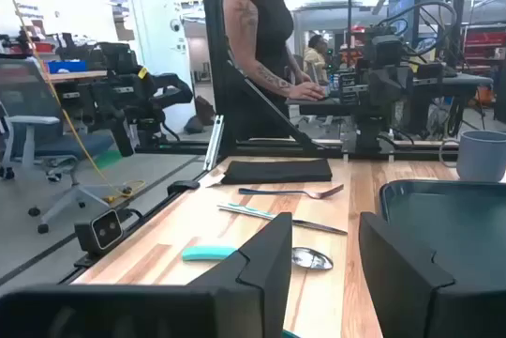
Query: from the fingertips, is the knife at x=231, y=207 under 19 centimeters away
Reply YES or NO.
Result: NO
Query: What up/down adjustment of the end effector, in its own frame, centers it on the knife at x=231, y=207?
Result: down 17.9 centimeters
